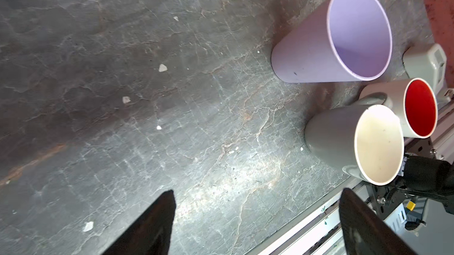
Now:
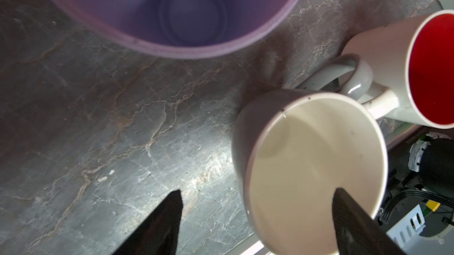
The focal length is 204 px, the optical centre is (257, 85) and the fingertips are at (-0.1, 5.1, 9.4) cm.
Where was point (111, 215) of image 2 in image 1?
[232, 178]
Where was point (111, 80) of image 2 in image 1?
[244, 91]
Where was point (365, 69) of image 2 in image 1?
[389, 99]
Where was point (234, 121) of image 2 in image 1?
[304, 126]
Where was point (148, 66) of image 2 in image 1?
[263, 85]
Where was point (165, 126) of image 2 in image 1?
[267, 123]
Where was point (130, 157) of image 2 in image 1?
[248, 140]
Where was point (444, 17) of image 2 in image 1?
[418, 81]
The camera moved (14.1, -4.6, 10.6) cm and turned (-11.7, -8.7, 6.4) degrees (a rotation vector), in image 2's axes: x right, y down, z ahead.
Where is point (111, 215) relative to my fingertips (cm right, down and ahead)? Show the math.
In image 1: (232, 178)
Lens distortion: small
Without the rotation = (232, 178) rotated by (11.7, 8.7, -6.4) degrees = (271, 132)
Parallax in x = 271 - 111 = 160 px
Pixels from centre = 271 - 257 = 14 px
Depth = (focal length × move right - pixels from centre × move ahead) / parallax = (204 × 14.1 - 14 × 10.6) / 160 = (2876.4 - 148.4) / 160 = 2728 / 160 = 17.1 cm
Right of the camera ≈ -12.2 cm
Down from the camera ≈ 10.3 cm
Offset = (right, down, depth) - fingertips = (-12.2, 10.3, 17.1) - (-0.1, 5.1, 9.4) = (-12.1, 5.2, 7.7) cm
Would closing now pinch that exact spot? no
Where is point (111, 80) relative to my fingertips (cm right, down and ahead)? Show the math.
In image 1: (244, 91)
Lens distortion: small
Without the rotation = (244, 91) rotated by (11.7, 8.7, -6.4) degrees = (274, 49)
Parallax in x = 274 - 111 = 163 px
Pixels from centre = 274 - 257 = 17 px
Depth = (focal length × move right - pixels from centre × move ahead) / parallax = (204 × 14.1 - 17 × 10.6) / 163 = (2876.4 - 180.2) / 163 = 2696.2 / 163 = 16.5 cm
Right of the camera = (x - centre x) × depth / focal length = (111 - 257) × 16.5 / 204 = -11.8 cm
Down from the camera = (y - centre y) × depth / focal length = (80 - 85) × 16.5 / 204 = -0.4 cm
Offset = (right, down, depth) - fingertips = (-11.8, -0.4, 16.5) - (-0.1, 5.1, 9.4) = (-11.7, -5.5, 7.1) cm
Would closing now pinch that exact spot? no
